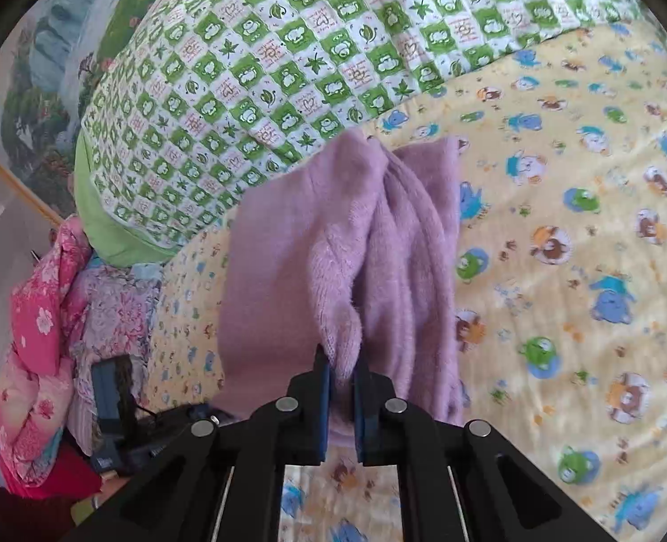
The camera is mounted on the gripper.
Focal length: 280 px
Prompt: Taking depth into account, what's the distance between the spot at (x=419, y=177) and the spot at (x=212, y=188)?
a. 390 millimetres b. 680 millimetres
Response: a. 390 millimetres

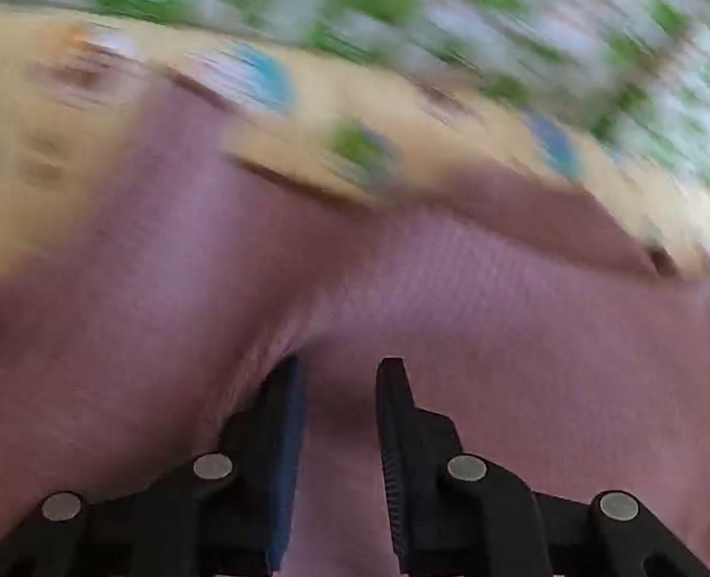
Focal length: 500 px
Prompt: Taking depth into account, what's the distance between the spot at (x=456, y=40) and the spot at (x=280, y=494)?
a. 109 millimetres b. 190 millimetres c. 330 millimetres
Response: b. 190 millimetres

